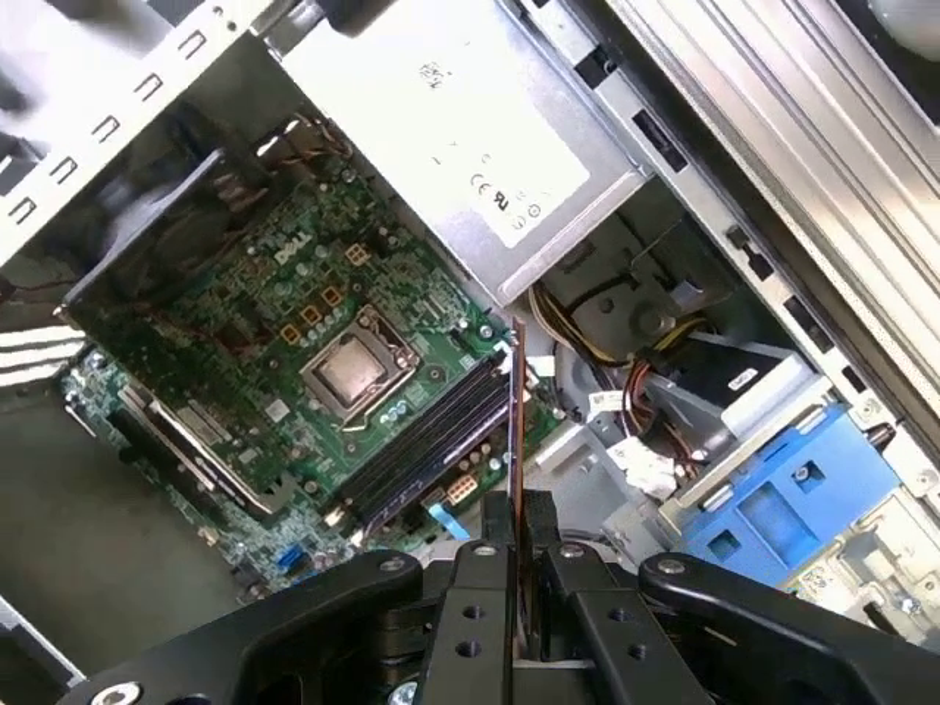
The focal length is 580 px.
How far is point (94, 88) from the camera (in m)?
0.36
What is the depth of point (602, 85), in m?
0.21
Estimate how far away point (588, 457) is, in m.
0.40
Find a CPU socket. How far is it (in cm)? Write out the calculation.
Location: (367, 360)
Endpoints: (323, 405), (395, 332)
Span in the image = √((395 - 323)² + (405 - 332)²) = 103 px
True span ≈ 6.7 cm
Depth = focal length × true span / span in the image = 580 × 6.7 / 103 = 37.7 cm
